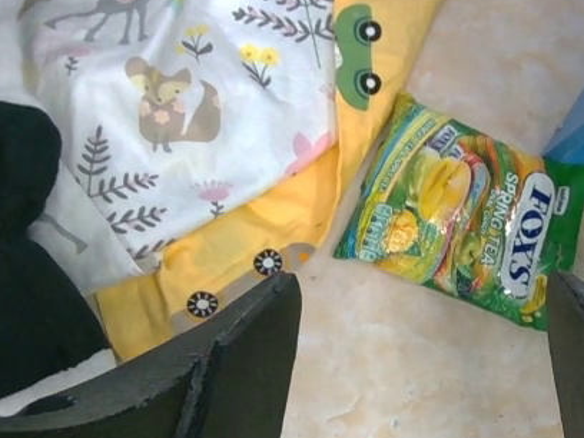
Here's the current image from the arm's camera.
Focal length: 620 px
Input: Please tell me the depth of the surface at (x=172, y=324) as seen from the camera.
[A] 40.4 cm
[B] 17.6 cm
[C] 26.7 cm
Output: [A] 40.4 cm
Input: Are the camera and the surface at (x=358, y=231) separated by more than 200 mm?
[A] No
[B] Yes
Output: [B] Yes
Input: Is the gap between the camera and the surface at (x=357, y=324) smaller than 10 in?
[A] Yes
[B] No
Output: [B] No
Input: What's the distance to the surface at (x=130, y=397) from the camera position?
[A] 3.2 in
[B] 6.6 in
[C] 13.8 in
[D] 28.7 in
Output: [A] 3.2 in
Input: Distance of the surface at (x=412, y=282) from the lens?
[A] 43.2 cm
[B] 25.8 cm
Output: [A] 43.2 cm
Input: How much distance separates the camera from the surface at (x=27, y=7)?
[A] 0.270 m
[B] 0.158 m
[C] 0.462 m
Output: [C] 0.462 m
